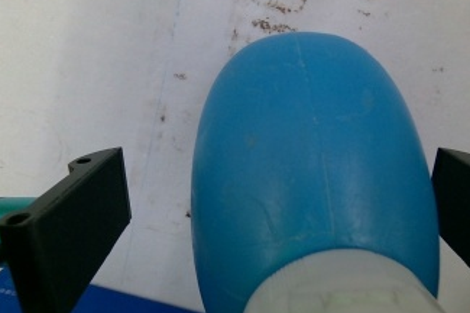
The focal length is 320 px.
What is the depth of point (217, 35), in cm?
20.4
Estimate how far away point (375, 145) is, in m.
0.055
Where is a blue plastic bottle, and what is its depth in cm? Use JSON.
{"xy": [311, 158], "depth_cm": 5.3}
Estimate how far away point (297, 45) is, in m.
0.065
